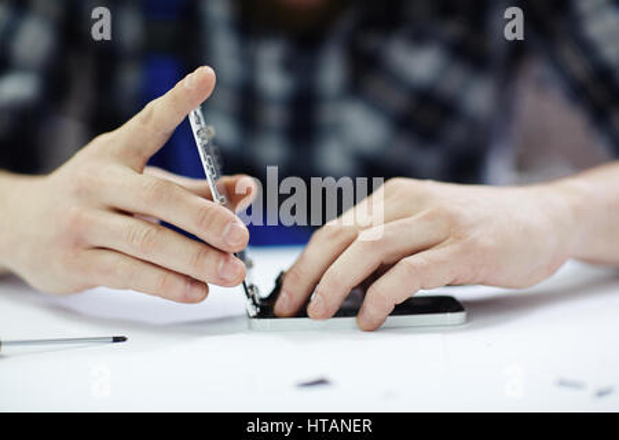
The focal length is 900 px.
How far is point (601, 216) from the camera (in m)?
0.614
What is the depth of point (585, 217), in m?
0.598
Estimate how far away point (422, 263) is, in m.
0.505
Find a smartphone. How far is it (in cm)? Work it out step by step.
Pixel: (351, 308)
Edge pixels: (249, 322), (464, 311)
Apparent size = sqrt((464 - 249)^2 + (322 - 311)^2) = 215 px
Actual size: about 12.2 cm
Depth = focal length * actual size / apparent size = 900 * 12.2 / 215 = 51.1 cm
